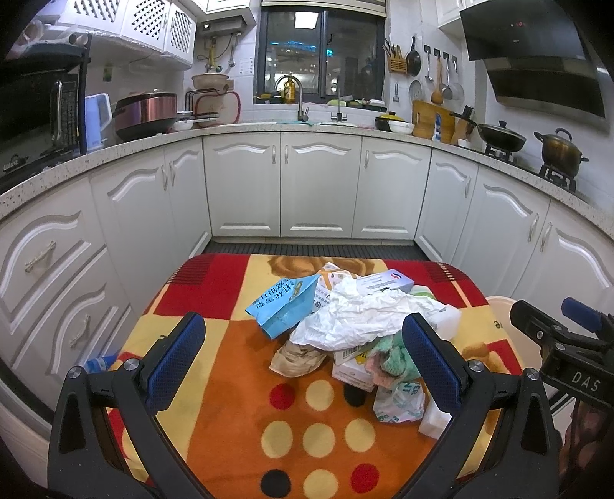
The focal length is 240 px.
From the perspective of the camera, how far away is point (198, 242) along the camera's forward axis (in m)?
1.259

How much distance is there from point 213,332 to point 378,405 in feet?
0.728

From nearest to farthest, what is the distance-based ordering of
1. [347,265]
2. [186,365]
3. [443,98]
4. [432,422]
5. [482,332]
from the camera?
[186,365], [432,422], [482,332], [347,265], [443,98]

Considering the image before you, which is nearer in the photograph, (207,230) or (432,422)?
(432,422)

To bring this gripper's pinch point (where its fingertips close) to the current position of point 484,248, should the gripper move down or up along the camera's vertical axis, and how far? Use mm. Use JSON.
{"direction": "up", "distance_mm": 47}

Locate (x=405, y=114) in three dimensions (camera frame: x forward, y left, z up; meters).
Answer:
(1.535, -0.809, 1.089)

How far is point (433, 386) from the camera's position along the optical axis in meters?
0.073

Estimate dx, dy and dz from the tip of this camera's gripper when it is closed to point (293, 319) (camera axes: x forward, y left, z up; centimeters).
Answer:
(9.1, 1.0, -3.0)

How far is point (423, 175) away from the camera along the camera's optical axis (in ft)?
4.261

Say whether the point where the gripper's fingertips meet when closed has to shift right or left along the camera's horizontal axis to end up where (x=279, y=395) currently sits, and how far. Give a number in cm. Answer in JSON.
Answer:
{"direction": "left", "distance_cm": 2.5}

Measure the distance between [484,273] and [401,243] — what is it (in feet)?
2.465

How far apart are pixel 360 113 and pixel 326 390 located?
1826mm

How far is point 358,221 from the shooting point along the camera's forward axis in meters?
1.464

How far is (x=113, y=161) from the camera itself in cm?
48.2

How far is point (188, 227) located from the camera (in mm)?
1096

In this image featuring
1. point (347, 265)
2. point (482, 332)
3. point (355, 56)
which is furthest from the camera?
point (355, 56)

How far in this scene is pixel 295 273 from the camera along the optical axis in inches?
16.01

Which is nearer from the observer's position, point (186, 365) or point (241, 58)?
point (186, 365)

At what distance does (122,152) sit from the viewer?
498 millimetres

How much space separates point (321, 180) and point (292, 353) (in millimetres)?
1211

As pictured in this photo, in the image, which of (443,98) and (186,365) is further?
(443,98)

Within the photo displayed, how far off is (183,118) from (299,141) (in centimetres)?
81.9

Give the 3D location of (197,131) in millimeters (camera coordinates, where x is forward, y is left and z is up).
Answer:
(1035, 558, 631)

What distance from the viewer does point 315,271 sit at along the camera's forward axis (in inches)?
16.38

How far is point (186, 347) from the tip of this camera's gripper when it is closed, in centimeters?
6.7

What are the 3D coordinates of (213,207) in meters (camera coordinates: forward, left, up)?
(1.379, 0.564, 0.274)

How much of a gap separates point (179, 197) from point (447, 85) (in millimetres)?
1902
